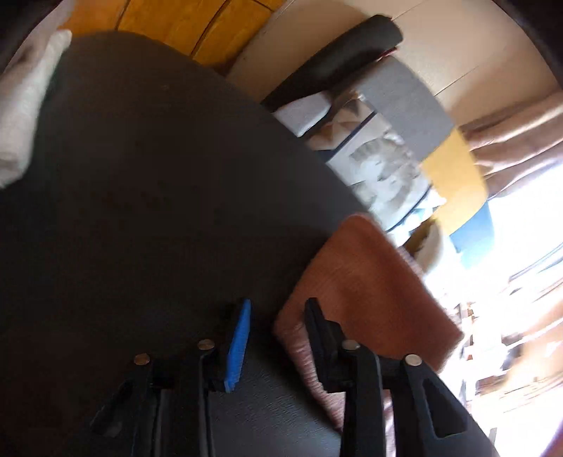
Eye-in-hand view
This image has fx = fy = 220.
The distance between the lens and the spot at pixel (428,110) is 20.7 inches.
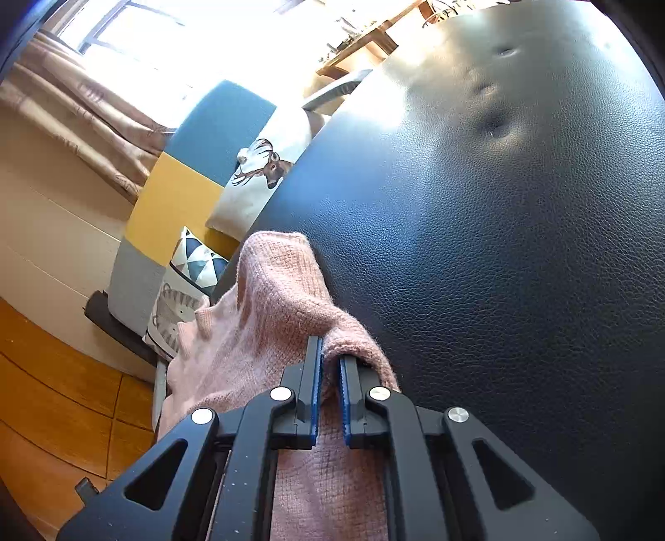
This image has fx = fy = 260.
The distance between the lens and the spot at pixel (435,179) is 5.2 inches.
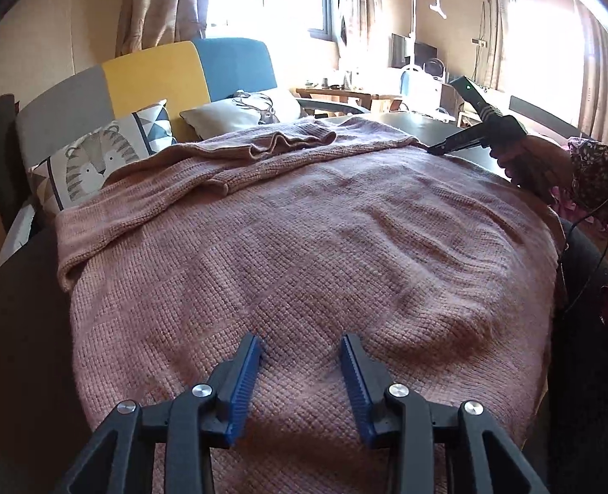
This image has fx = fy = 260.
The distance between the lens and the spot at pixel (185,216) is 8.2 inches.
